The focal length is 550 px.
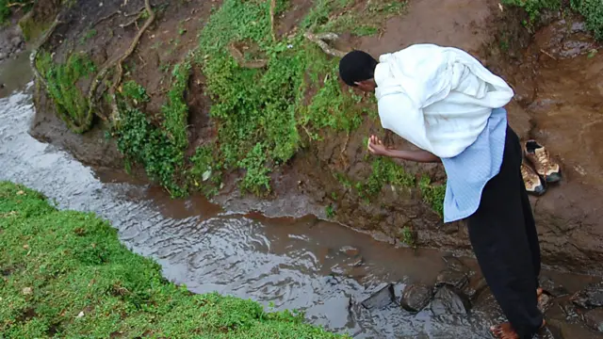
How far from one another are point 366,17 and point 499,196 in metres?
3.44

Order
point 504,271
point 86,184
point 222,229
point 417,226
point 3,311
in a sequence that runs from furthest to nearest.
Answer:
point 86,184, point 222,229, point 417,226, point 3,311, point 504,271

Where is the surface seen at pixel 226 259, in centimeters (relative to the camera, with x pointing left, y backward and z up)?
(79, -577, -95)

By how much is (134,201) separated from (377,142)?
465 centimetres

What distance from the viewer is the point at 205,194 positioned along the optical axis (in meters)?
6.77

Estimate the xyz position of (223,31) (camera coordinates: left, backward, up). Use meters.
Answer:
(1.01, -7.11, 1.79)

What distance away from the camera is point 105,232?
18.6 ft

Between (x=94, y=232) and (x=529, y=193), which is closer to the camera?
(x=529, y=193)

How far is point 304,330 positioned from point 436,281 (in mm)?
1429

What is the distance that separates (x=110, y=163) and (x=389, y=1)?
448cm

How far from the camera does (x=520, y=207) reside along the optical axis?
124 inches

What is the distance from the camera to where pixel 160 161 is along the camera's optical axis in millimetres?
7141

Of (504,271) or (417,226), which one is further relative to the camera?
(417,226)

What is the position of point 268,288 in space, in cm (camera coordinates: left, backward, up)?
(32, -527, -115)

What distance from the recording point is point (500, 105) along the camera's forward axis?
2908 millimetres

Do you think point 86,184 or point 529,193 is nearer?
point 529,193

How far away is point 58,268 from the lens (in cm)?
475

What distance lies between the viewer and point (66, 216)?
18.9 ft

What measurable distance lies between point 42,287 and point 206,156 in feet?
8.98

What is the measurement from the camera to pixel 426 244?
5.19 meters

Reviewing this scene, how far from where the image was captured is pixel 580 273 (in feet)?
14.6

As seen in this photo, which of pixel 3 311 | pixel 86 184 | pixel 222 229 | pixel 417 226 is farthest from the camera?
pixel 86 184

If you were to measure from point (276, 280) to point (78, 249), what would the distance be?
1863 mm
